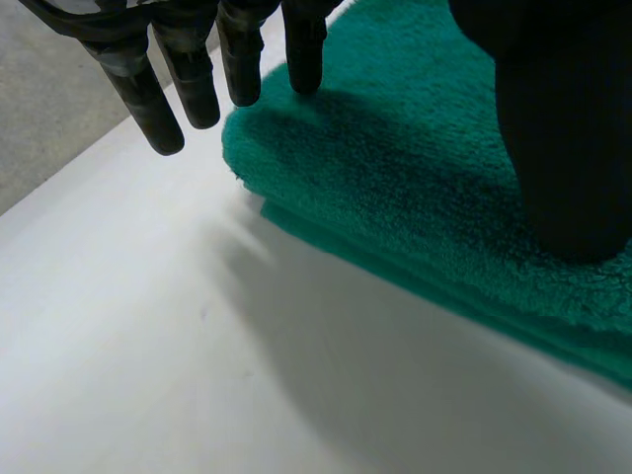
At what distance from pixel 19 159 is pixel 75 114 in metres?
0.100

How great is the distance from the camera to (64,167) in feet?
1.870

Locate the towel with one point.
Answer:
[414, 187]

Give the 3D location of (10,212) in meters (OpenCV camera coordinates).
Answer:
(-0.428, -0.038, 0.536)

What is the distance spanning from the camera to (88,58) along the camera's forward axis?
0.549 m

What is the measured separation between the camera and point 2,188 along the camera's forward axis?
54.5 cm

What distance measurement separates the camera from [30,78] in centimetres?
52.1

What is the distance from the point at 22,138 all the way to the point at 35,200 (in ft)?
0.335

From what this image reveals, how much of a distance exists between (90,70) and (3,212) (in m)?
0.241

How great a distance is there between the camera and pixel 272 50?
1.532 ft

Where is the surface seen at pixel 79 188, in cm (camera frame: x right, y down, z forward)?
(-27.4, -6.0, 44.3)

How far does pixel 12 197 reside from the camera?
1.823 feet

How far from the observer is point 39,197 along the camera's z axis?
1.677ft

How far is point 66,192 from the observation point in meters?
0.460
